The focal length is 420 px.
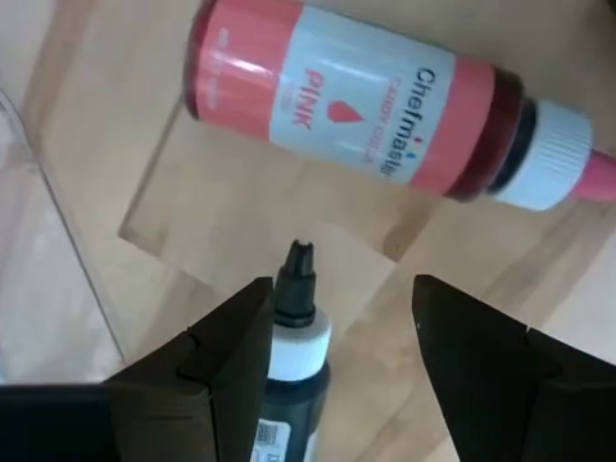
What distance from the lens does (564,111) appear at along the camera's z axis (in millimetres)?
98

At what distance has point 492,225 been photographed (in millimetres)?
134

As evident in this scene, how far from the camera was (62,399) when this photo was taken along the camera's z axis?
34 millimetres

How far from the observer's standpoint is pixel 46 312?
16.4cm

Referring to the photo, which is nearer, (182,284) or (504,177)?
(504,177)

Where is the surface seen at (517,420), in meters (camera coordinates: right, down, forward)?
(0.032, 0.029, 0.064)

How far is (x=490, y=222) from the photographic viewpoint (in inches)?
5.29

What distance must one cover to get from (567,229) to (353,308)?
0.07m

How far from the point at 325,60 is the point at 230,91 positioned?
0.02 meters

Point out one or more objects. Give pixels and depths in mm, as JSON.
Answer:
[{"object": "black-tipped bottle", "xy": [289, 366], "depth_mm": 125}, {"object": "pink food-colouring bottle", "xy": [399, 118], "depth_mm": 96}]

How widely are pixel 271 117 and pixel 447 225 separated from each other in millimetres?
70

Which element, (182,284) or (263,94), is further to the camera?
(182,284)

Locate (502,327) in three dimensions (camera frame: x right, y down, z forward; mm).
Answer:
(35, 18, 75)

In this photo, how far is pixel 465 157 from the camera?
9.9cm

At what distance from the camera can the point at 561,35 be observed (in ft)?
0.38

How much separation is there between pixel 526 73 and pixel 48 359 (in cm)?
20.4

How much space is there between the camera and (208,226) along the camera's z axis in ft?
0.48

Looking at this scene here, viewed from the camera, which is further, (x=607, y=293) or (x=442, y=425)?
(x=442, y=425)
